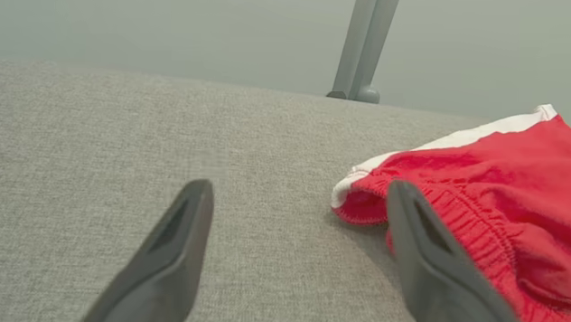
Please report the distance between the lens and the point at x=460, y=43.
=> 720 millimeters
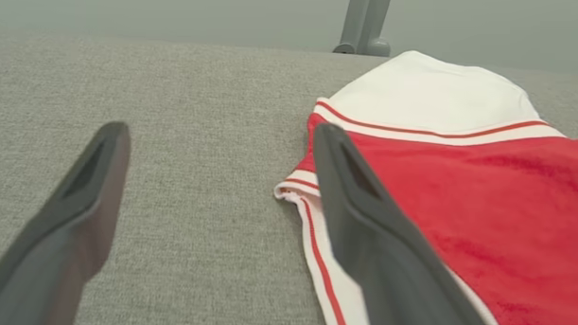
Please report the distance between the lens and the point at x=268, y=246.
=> 225 millimeters
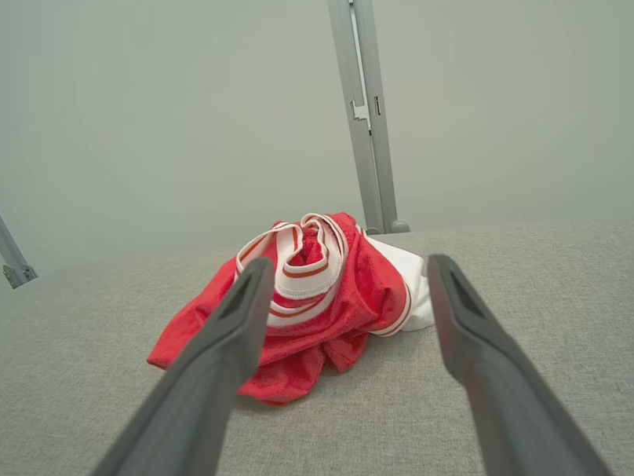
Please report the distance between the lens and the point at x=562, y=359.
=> 257 millimeters
